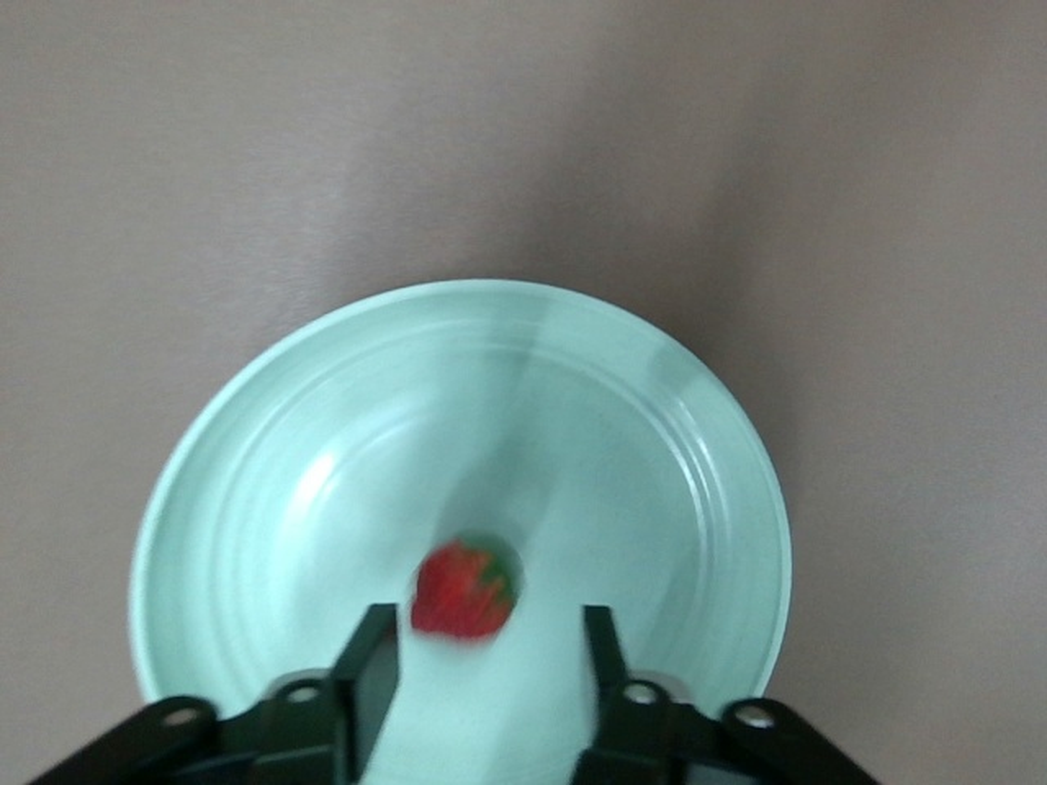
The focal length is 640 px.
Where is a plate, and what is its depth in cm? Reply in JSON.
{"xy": [589, 475], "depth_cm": 20.8}
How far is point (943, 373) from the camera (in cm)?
22.8
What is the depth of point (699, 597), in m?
0.21
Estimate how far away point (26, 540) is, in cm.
19.2
